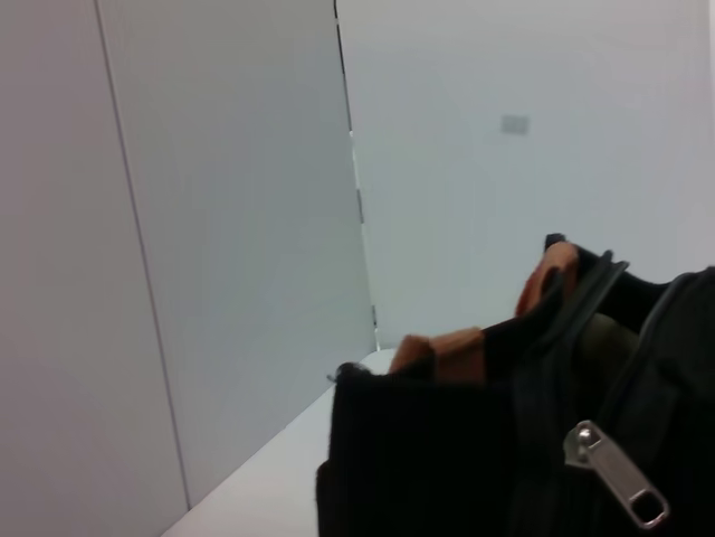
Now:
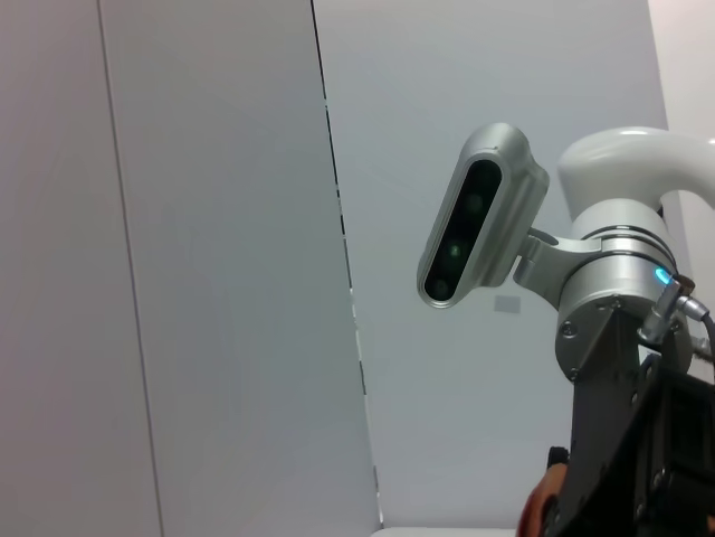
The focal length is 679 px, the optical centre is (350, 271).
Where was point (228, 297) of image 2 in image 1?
[210, 104]
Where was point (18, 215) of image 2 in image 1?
out of view
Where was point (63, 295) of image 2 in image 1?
[25, 84]
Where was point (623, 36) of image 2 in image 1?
out of view
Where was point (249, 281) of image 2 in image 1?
[232, 89]
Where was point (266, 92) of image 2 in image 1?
out of view
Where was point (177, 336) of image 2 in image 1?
[155, 141]
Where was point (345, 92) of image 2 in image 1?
out of view
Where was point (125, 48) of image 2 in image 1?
out of view
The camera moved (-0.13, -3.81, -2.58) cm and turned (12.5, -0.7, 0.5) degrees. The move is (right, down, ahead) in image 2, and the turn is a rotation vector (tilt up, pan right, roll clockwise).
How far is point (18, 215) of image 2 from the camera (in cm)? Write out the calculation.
Match in image 1: out of view, so can't triangulate
Depth by eye ≈ 47.9 cm
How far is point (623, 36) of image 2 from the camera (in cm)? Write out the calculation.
Match in image 1: out of view, so can't triangulate
Depth by eye ≈ 78.9 cm
